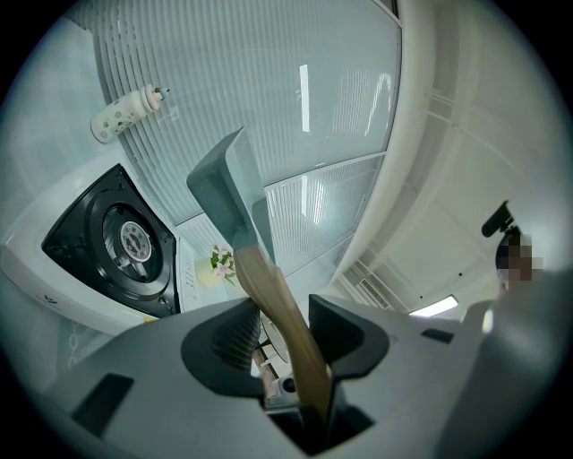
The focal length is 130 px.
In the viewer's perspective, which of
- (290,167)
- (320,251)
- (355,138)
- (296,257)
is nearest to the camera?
(290,167)

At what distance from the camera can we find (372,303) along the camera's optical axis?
2.697 metres

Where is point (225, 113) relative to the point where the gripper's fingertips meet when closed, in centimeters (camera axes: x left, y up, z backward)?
(21.3, 44.6, -23.9)

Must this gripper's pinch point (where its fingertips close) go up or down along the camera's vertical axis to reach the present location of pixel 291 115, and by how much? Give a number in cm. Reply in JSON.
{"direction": "up", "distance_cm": 52.6}

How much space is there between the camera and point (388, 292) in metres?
2.663

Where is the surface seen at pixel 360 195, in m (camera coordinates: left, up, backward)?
(-0.742, 0.339, -1.231)

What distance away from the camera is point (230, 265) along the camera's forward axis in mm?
544

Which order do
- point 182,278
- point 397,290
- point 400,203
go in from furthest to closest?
point 397,290 → point 400,203 → point 182,278

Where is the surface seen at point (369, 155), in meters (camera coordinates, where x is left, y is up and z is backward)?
(-0.646, 0.577, -0.875)

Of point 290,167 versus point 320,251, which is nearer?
point 290,167

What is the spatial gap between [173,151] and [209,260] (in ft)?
1.440

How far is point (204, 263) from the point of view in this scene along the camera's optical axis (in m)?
0.511

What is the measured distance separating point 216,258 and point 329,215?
938 millimetres

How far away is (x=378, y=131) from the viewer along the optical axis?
763 millimetres

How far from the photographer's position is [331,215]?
3.766 feet

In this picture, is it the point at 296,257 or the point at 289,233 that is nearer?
the point at 289,233

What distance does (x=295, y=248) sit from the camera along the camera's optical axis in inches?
46.31

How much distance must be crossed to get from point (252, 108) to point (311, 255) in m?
1.370

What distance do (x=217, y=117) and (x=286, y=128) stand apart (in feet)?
0.919

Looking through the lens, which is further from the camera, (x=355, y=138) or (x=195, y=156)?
(x=355, y=138)

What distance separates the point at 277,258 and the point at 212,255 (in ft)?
2.114

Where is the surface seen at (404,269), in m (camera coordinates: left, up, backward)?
(-2.471, -0.829, -2.238)

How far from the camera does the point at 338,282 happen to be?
11.153 ft

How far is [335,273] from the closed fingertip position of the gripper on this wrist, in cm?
311.8

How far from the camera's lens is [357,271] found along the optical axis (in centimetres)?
332.5

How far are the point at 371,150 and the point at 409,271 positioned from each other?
2696mm

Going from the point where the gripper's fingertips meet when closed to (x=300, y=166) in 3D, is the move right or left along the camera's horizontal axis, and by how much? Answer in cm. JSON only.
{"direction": "right", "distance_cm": 6.5}
